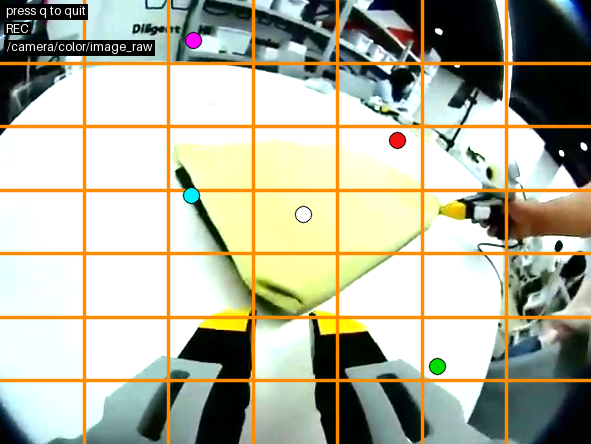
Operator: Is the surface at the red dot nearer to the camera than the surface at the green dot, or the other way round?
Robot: The surface at the green dot
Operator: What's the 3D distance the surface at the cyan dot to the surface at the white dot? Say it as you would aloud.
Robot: Ten centimetres
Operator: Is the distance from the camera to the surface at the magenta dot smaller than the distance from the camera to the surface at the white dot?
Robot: No
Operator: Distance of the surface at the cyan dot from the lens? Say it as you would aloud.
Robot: Eighteen centimetres
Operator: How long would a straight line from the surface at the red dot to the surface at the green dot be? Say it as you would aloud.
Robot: Seventy-five centimetres
